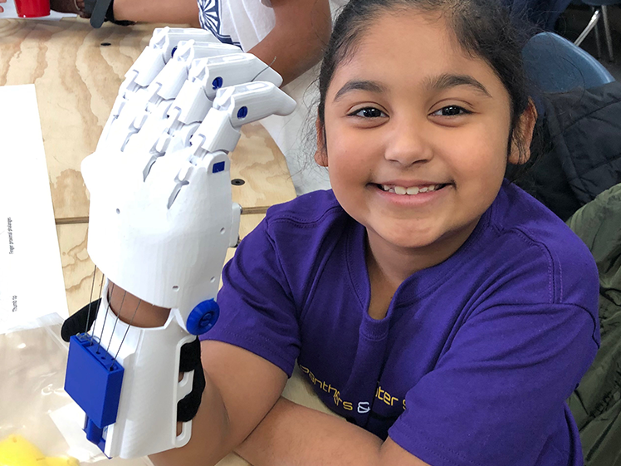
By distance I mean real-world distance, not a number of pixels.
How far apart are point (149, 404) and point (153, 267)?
10 centimetres

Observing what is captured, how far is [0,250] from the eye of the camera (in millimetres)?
832

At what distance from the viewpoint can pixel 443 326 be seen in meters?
0.67

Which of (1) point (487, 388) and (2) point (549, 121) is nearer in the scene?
(1) point (487, 388)

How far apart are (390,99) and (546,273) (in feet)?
0.70

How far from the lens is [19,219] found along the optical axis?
886 mm

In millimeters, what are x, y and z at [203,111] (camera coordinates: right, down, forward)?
(-74, -84, 473)

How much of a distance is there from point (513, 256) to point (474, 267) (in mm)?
40

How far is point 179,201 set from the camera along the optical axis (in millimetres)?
461

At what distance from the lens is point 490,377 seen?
0.58 meters

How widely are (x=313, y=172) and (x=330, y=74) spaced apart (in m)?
0.51

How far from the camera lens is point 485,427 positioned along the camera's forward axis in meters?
0.57

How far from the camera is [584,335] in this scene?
617 millimetres

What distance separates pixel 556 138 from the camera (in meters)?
1.17

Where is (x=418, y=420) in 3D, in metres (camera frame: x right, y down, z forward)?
(0.09, 0.16, 0.58)

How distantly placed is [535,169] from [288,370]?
0.73 m

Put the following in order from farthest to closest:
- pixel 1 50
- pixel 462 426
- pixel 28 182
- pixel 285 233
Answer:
pixel 1 50 → pixel 28 182 → pixel 285 233 → pixel 462 426

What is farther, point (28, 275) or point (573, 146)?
point (573, 146)

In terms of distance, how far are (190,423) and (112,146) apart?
22 centimetres

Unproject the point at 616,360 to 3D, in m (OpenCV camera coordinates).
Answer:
(0.38, 0.16, 0.84)

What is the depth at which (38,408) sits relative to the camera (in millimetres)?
616

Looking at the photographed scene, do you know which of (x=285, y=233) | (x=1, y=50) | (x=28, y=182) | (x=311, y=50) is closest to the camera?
(x=285, y=233)

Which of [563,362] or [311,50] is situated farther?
[311,50]
